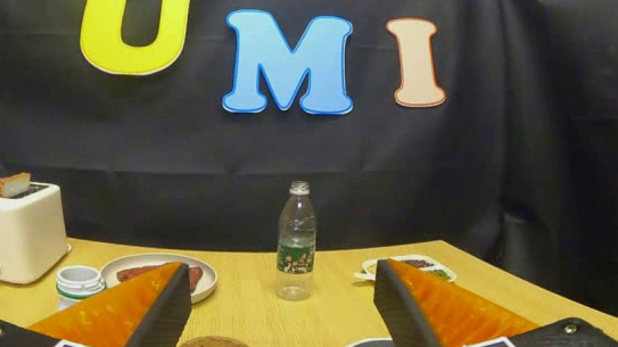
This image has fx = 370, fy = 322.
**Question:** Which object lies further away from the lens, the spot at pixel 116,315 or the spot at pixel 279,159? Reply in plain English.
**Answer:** Seen from the camera, of the spot at pixel 116,315 and the spot at pixel 279,159 the further one is the spot at pixel 279,159.

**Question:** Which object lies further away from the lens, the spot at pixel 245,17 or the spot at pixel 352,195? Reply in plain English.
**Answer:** Seen from the camera, of the spot at pixel 245,17 and the spot at pixel 352,195 the further one is the spot at pixel 352,195.

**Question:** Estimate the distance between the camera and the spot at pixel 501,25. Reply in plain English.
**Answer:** The camera is separated from the spot at pixel 501,25 by 39.8 inches.

